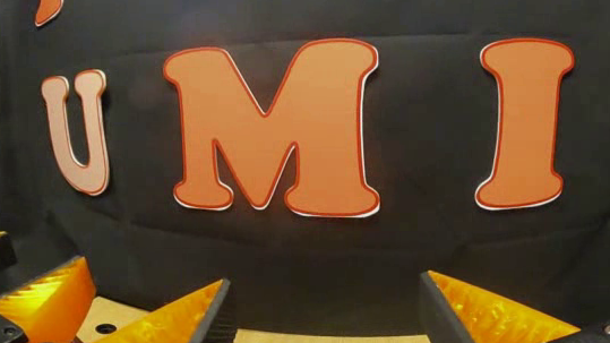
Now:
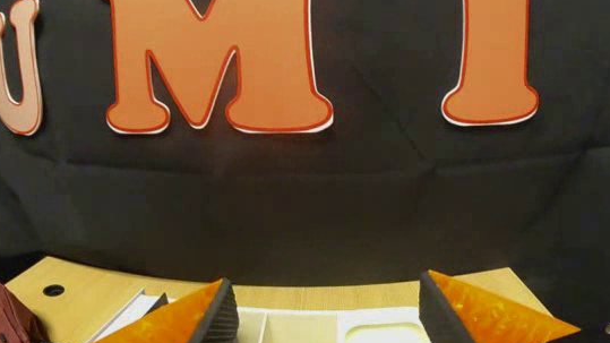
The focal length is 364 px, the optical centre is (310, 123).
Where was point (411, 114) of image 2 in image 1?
[447, 201]
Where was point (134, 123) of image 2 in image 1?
[200, 200]
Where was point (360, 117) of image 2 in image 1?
[403, 203]
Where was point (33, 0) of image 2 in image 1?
[99, 75]
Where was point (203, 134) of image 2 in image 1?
[263, 213]
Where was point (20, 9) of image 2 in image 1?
[86, 81]
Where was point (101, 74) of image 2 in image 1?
[168, 152]
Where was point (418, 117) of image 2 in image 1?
[453, 203]
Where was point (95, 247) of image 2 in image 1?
[155, 297]
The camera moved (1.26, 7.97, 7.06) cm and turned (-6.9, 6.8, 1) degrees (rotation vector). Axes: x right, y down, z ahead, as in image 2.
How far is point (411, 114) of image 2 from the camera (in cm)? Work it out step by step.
Match in image 1: (447, 201)
Lens distortion: too large to triangulate
Depth by eye ≈ 47.1 cm
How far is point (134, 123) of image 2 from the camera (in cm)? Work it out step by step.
Match in image 1: (200, 200)
Lens distortion: too large to triangulate
Depth by eye ≈ 51.0 cm
